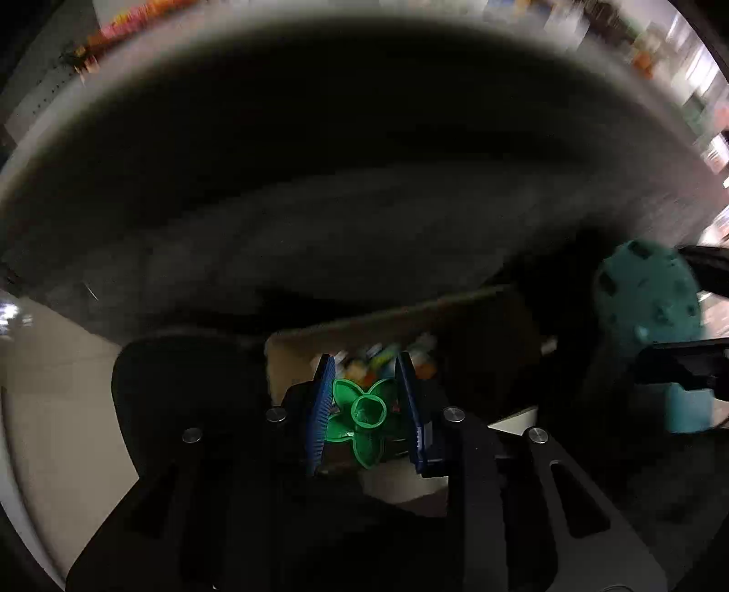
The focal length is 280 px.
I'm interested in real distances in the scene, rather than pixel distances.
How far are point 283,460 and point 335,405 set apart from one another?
0.057 metres

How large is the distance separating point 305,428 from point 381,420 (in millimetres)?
39

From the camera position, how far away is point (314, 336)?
1.205ft

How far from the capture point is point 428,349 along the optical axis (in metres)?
0.572

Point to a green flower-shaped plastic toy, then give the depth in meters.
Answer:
(360, 415), 0.109 meters

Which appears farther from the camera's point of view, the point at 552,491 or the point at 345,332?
the point at 345,332

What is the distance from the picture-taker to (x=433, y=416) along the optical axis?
0.262ft

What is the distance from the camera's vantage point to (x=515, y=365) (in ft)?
1.225

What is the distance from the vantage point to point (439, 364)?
0.570 meters

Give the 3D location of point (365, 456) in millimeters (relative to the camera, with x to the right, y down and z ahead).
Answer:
(-1, 65, 100)

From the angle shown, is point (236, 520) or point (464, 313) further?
point (464, 313)

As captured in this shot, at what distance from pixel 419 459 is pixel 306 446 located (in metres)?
0.030

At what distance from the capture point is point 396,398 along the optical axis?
111 millimetres

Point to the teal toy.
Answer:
[647, 296]

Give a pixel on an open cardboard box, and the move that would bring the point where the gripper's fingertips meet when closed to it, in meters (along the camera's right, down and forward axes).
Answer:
[296,360], offset (-0.113, 0.070, 0.308)

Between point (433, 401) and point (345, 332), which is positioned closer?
point (433, 401)

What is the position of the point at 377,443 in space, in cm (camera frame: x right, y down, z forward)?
(0.4, 6.0, 10.3)

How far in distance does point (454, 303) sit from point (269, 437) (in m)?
0.374

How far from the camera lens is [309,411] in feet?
0.265

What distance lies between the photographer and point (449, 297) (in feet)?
1.261
